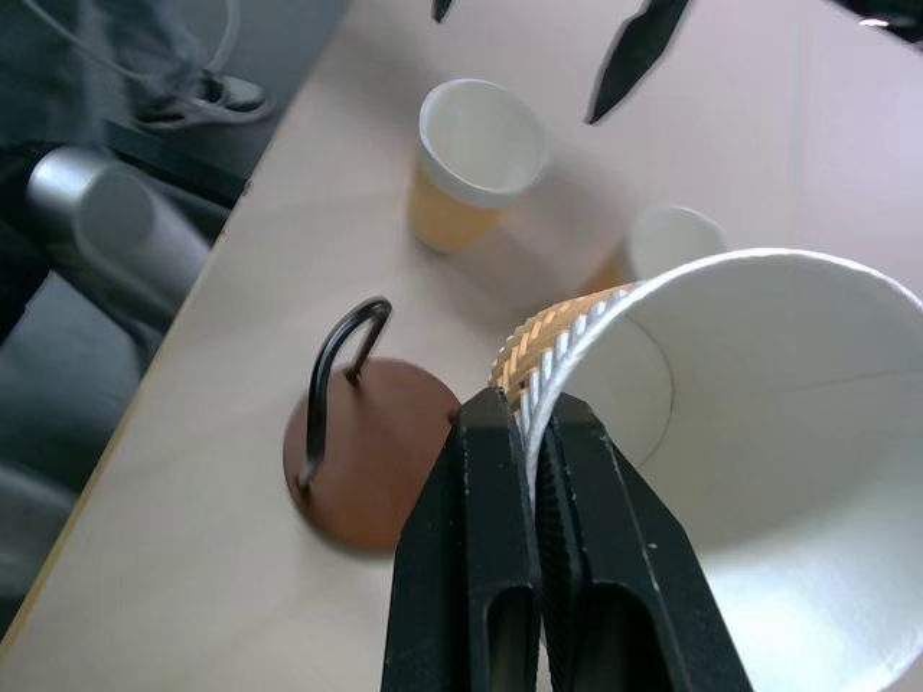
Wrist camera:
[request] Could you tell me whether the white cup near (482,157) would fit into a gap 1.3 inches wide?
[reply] no
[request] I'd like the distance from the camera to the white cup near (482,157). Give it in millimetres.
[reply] 322 millimetres
